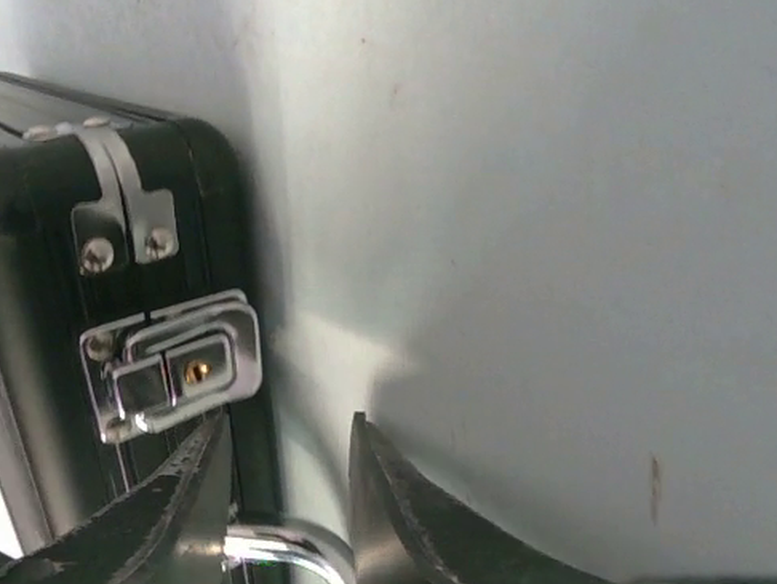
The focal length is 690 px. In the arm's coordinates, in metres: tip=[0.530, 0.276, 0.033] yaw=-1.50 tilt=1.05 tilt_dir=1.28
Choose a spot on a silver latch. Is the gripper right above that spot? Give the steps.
Silver latch: at (168, 359)
Spot straight below the gripper: (349, 406)
Error right in the image ≈ -0.023 m
Error up in the image ≈ 0.011 m
Image right, in the arm's axes = (cos(yaw), sin(yaw)) = (cos(-1.50), sin(-1.50)) = (0.071, -0.997)
Image up, in the arm's axes = (-sin(yaw), cos(yaw)) = (0.997, 0.071)
Move = error right · image right + error up · image up = -0.023 · (0.071, -0.997) + 0.011 · (0.997, 0.071) = (0.009, 0.024) m
Target = tip + move = (0.530, 0.276) + (0.009, 0.024) = (0.539, 0.300) m
Length of the move = √(0.009² + 0.024²) = 0.026 m
Lined up (within 0.02 m)? 0.026 ≥ 0.02, so no
